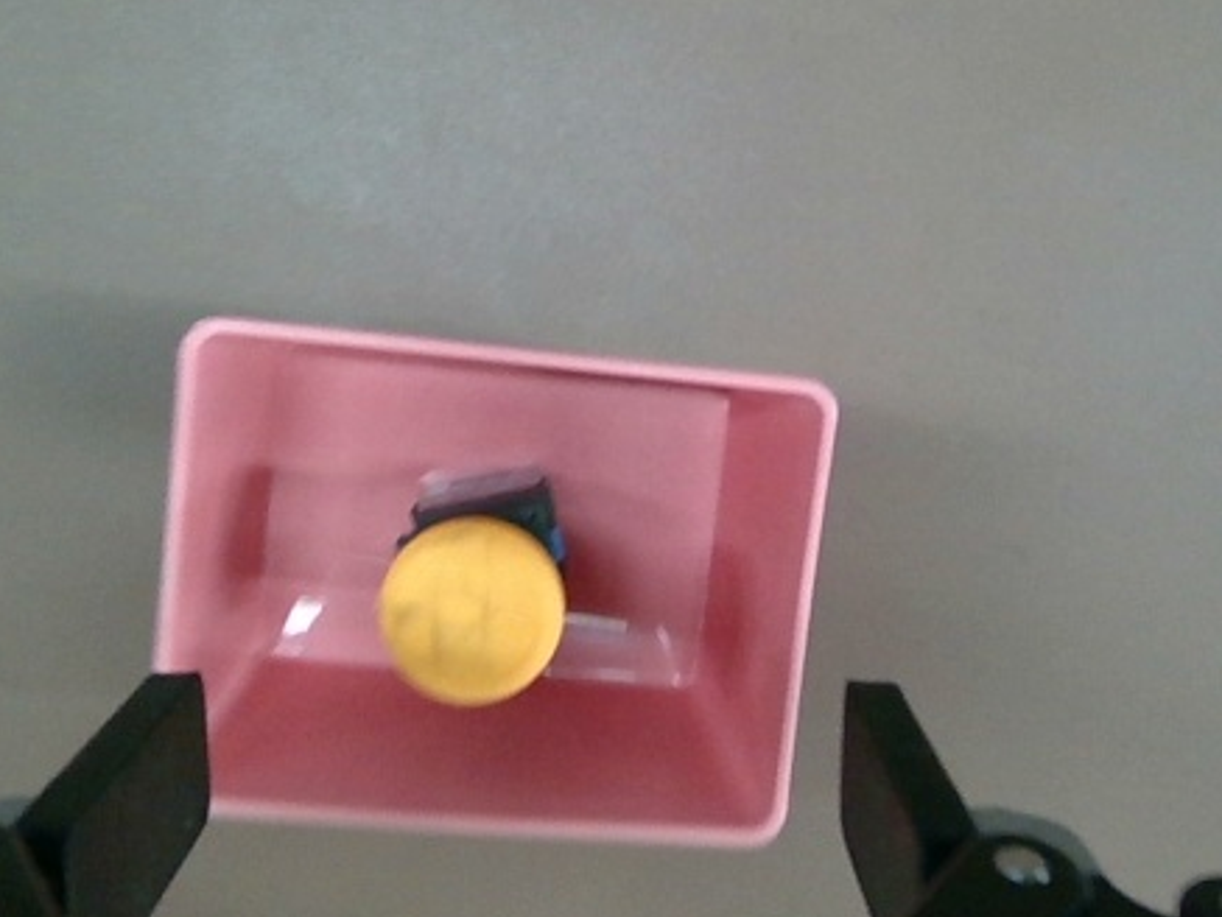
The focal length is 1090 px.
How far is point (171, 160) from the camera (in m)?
0.294
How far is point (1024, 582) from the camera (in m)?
0.329
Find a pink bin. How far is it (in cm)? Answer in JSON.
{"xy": [650, 736], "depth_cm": 29.4}
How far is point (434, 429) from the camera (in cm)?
30.6
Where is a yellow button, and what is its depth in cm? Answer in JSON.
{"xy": [471, 591], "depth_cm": 22.6}
